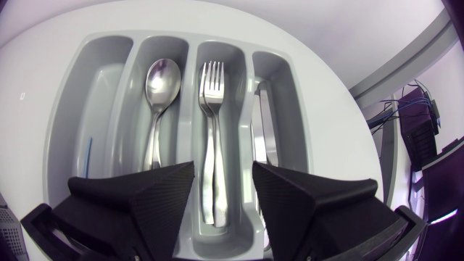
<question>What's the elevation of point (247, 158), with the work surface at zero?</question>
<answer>Its height is 2.6 cm.</answer>
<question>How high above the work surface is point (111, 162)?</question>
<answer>It's 5.4 cm up.</answer>
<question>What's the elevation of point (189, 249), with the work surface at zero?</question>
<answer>It's 4.9 cm up.</answer>
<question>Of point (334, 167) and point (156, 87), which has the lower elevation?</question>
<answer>It's point (334, 167).</answer>
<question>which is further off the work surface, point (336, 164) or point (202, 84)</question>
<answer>It's point (202, 84).</answer>
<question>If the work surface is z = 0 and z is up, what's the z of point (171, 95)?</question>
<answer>It's 1.8 cm up.</answer>
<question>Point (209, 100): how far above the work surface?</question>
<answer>Its height is 1.6 cm.</answer>
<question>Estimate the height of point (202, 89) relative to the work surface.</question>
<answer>It's 2.0 cm up.</answer>
